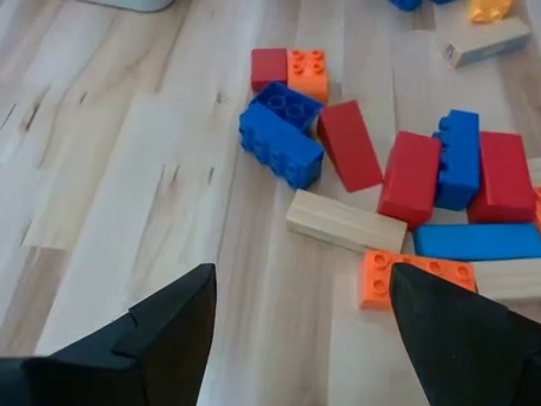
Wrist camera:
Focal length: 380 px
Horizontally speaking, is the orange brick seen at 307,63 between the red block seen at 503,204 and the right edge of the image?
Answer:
no
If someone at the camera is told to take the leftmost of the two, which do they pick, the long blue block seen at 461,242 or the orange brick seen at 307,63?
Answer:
the orange brick
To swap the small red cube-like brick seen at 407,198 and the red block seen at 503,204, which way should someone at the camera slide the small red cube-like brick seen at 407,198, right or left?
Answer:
right
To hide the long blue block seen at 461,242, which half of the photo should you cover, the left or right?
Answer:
right
